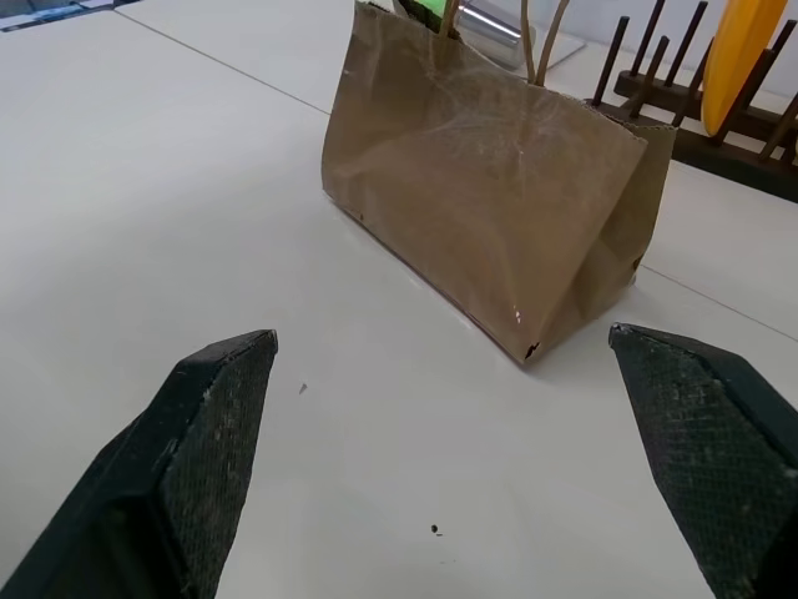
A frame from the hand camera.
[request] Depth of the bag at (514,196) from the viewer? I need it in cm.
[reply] The camera is 24.8 centimetres from the bag at (514,196).
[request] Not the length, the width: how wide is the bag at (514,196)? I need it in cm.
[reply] Around 12.3 centimetres across.
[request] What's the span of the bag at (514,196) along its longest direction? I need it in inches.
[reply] Probably 8.5 inches.
